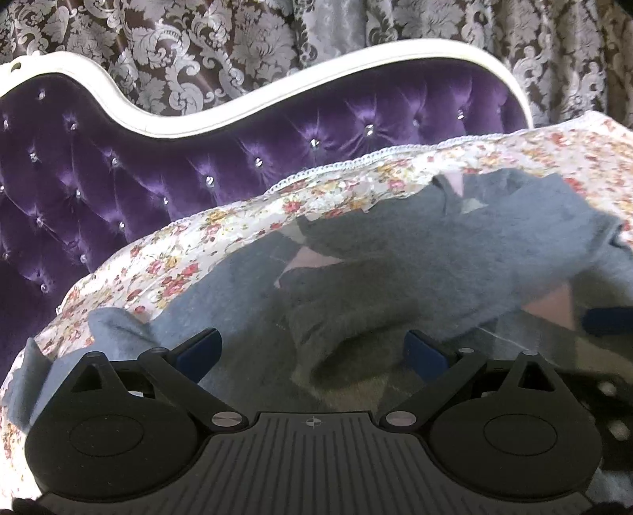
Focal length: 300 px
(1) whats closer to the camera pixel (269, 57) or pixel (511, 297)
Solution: pixel (511, 297)
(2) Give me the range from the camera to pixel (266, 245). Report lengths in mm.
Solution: 298 millimetres
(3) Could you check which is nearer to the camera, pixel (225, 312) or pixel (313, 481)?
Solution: pixel (313, 481)
